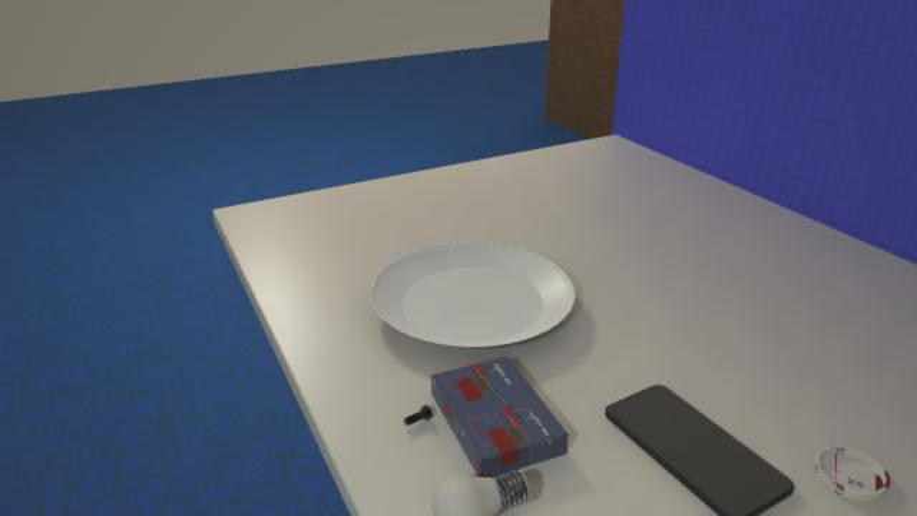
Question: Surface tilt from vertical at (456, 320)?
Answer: 90°

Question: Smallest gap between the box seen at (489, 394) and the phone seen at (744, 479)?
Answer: 6 cm

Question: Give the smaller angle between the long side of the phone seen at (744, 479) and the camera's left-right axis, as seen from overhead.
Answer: 60°

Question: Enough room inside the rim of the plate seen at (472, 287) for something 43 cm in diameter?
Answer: no

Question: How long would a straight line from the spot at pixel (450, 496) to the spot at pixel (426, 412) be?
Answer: 14 cm

